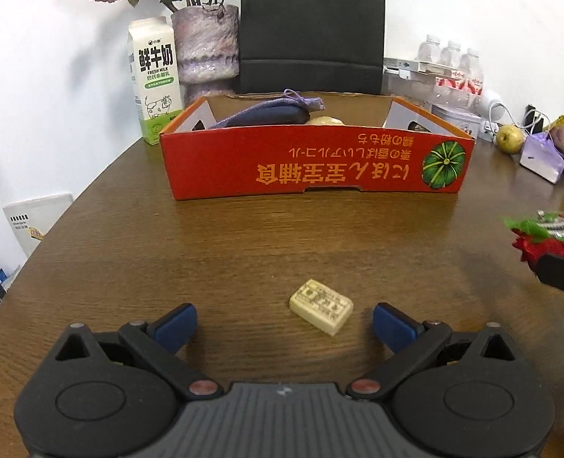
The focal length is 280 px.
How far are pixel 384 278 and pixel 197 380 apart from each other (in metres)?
0.151

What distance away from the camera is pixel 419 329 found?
9.4 centimetres

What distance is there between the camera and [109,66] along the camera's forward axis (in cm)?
47.5

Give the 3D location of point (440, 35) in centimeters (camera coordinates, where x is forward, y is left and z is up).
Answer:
(45.3, -37.1, 46.4)

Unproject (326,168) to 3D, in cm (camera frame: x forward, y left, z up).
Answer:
(25.7, -4.2, 5.8)

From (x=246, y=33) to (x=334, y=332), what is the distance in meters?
0.477

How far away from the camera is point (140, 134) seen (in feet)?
1.917

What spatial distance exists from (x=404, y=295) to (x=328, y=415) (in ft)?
0.456

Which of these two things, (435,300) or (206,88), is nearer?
(435,300)

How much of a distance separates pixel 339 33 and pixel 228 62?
0.202 meters

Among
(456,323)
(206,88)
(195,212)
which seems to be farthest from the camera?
(206,88)

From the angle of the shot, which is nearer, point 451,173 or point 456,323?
point 456,323

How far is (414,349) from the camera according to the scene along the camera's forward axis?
7.4 cm

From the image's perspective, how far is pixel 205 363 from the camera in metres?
0.132

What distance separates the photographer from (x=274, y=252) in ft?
0.672

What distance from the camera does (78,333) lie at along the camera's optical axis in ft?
0.236

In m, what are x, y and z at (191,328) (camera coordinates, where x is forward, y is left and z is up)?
(0.129, 0.046, -0.050)

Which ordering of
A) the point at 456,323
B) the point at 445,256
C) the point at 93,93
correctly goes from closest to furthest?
the point at 456,323
the point at 445,256
the point at 93,93

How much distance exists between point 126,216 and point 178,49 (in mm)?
334

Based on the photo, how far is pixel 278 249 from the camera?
208 millimetres

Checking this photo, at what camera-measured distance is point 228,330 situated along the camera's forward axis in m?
0.150

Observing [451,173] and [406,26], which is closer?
[451,173]

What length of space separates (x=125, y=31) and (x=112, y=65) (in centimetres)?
8.6
